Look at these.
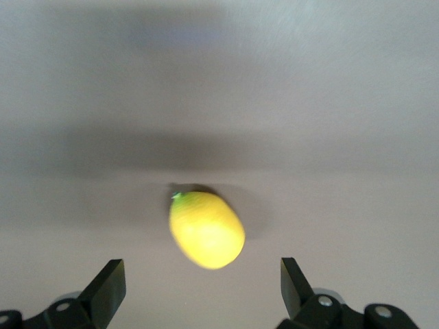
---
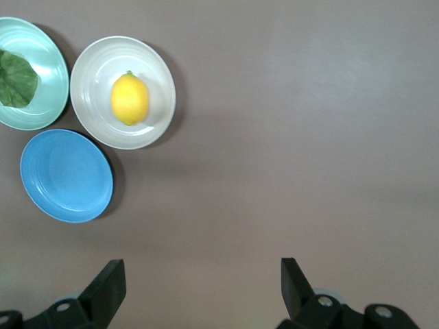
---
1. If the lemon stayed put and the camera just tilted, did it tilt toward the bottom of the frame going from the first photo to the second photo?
yes
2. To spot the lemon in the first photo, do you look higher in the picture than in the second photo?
no
